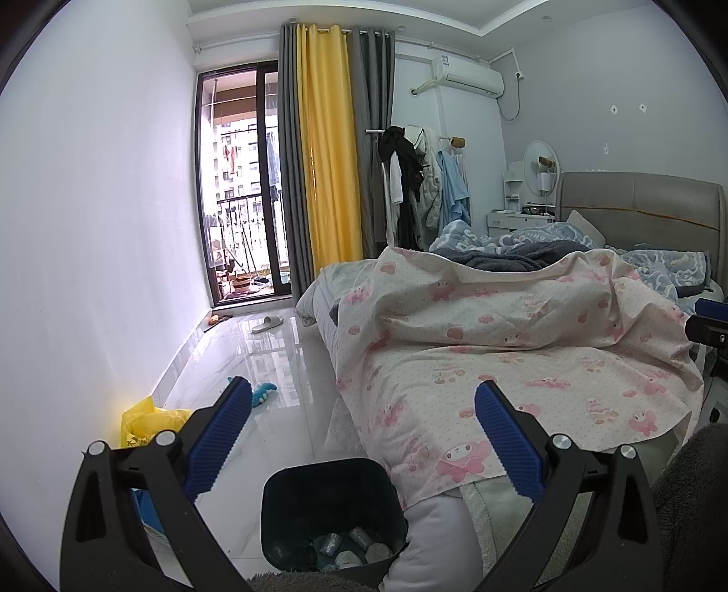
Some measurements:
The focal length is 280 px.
| foreground pick, the dark trash bin vs the point at (530, 397) | the point at (530, 397) |
| the slipper at (267, 324) compared to the point at (376, 246), nearer | the slipper at (267, 324) |
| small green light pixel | not found |
| depth reading for the point at (449, 292) | 0.56 metres |
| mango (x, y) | no mango visible |
| closer: the balcony door or the point at (164, 139) | the point at (164, 139) |
| clothes rack in frame | true |
